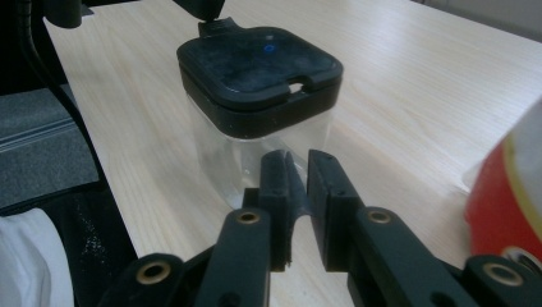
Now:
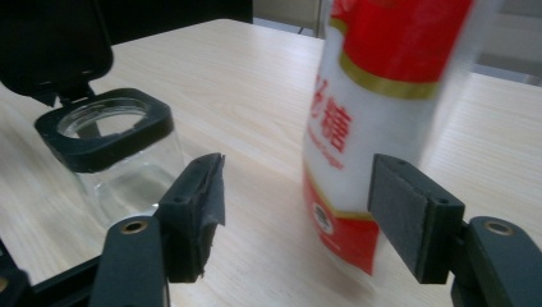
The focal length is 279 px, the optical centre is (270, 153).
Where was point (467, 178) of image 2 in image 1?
out of view
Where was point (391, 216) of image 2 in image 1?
on the gripper
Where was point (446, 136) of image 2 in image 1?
out of view
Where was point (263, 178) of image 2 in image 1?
[402, 179]
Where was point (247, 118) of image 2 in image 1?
[374, 98]
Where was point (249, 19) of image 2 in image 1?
out of view
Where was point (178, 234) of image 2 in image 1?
on the gripper
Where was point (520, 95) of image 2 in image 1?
out of view
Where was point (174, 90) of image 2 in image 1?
hidden
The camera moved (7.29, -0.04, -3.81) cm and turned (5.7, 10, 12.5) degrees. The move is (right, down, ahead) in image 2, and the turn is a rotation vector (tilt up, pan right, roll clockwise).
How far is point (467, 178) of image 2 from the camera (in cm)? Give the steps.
Match in image 1: out of view, so can't triangulate
Depth by eye ~ 26.4 cm
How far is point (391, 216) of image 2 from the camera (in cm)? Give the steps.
Match in image 1: it moves with the camera, so can't triangulate
Depth by eye ~ 8.9 cm
